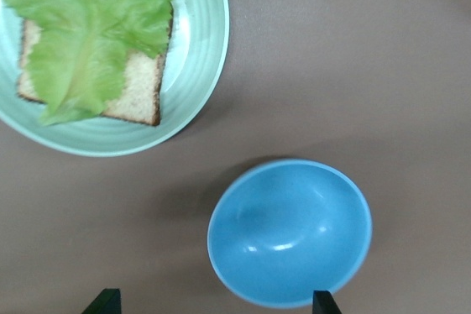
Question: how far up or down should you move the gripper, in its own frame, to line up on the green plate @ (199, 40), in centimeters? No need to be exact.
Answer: 16 centimeters up

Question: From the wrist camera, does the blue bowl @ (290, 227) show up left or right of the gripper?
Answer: Right

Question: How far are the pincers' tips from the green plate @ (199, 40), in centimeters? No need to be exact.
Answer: 19 centimeters

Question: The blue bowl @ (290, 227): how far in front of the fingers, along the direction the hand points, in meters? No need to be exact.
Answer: 0.14 meters

